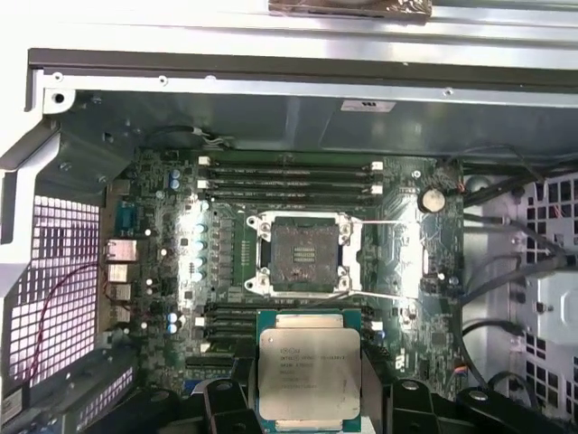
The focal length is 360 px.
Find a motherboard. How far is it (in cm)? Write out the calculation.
Position in the image: (239, 234)
Opposite edges: (108, 271), (461, 273)
Apparent span = √((461 - 108)² + (273 - 271)²) = 353 px
Physical span ≈ 30.3 cm
Distance = focal length × physical span / apparent span = 360 × 30.3 / 353 = 30.9 cm
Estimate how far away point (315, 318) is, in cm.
15.7
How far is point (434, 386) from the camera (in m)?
0.317
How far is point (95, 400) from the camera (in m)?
0.237
